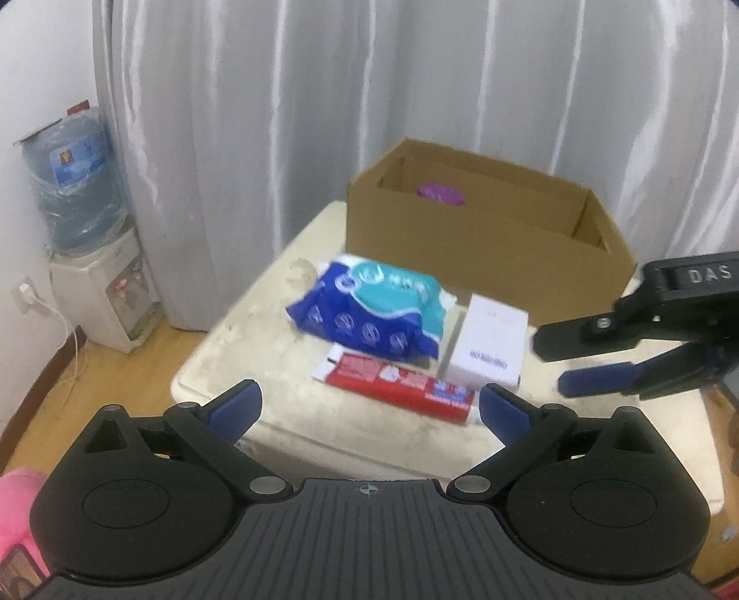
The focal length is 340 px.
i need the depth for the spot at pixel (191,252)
Close to 0.823 m.

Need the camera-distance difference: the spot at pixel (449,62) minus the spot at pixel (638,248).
Close to -0.094 m.

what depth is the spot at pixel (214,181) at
Estimated at 0.629 m.

